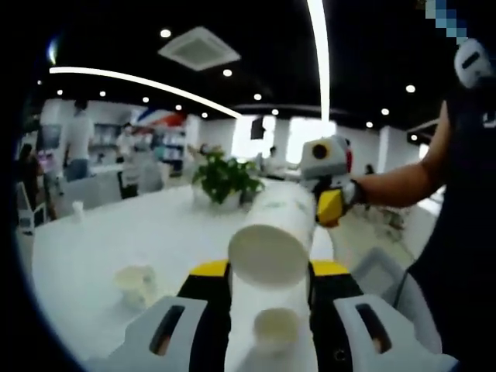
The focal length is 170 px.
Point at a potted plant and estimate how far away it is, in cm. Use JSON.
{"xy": [228, 181], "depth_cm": 78.3}
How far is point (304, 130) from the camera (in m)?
5.064
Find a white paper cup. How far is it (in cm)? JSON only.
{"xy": [276, 325], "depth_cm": 18.4}
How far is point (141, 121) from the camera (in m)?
3.755
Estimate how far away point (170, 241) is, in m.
0.505
